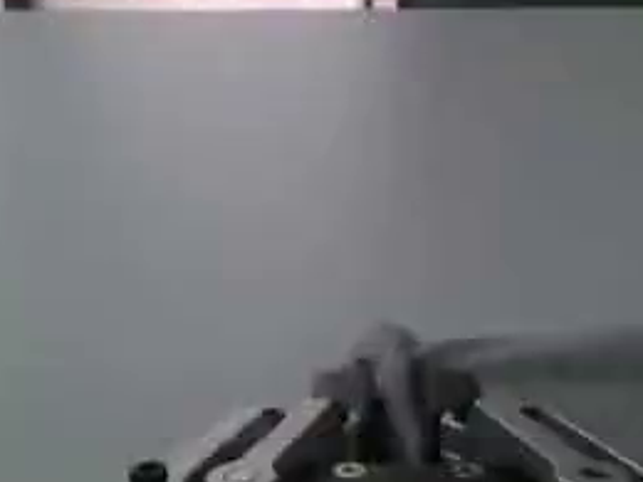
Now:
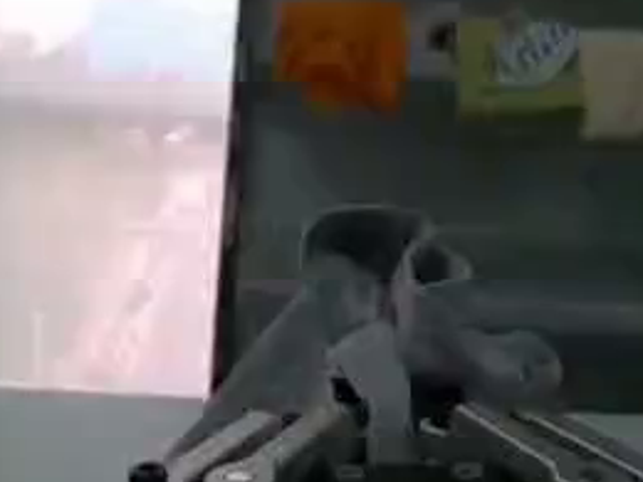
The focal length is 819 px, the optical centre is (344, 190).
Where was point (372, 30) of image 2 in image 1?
out of view
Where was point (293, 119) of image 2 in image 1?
out of view
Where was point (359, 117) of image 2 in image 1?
out of view
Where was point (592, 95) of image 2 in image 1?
out of view
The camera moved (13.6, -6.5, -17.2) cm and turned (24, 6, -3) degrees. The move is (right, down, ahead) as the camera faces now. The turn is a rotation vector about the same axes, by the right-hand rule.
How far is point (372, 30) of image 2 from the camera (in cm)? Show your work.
Same point in image 1: out of view, so can't triangulate
Estimated depth: about 115.2 cm
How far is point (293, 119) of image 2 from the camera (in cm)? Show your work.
Same point in image 1: out of view, so can't triangulate
Estimated depth: about 153.6 cm
